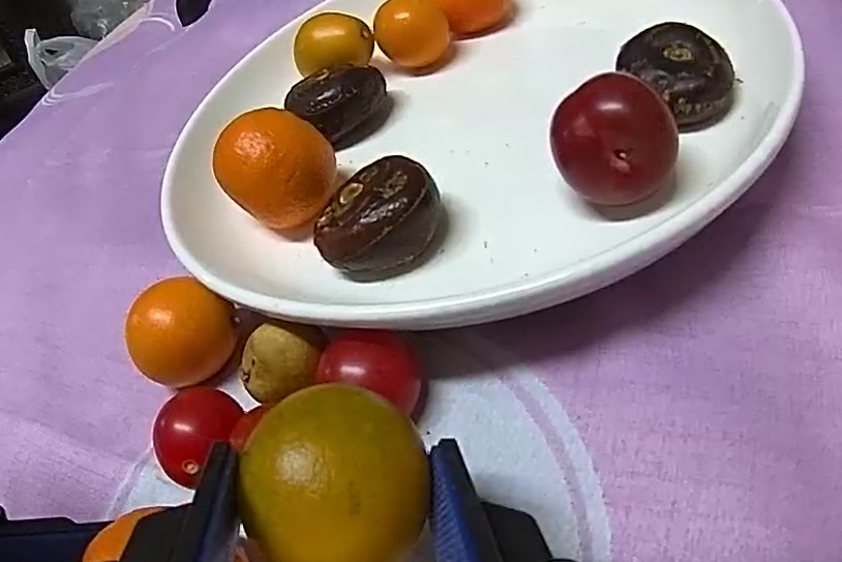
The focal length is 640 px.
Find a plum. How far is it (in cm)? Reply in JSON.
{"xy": [614, 136], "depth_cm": 15.9}
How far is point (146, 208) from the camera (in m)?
0.319
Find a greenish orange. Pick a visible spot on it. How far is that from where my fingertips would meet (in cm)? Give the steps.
Where the fingertips would meet: pixel (345, 473), depth ≈ 12.9 cm
Greenish orange: pixel (335, 490), depth ≈ 10.6 cm
Ahead = object depth - fingertip depth = 10.6 - 12.9 = -2.3 cm
Right of the fingertips ≈ -0.2 cm
Down from the fingertips ≈ -0.4 cm
Distance = sqrt(ahead^2 + right^2 + down^2) = sqrt((-2.3)^2 + (-0.2)^2 + (-0.4)^2) = 2.3 cm
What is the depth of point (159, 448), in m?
0.178
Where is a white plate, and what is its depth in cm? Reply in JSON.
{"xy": [503, 157], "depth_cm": 22.0}
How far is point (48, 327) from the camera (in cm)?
28.6
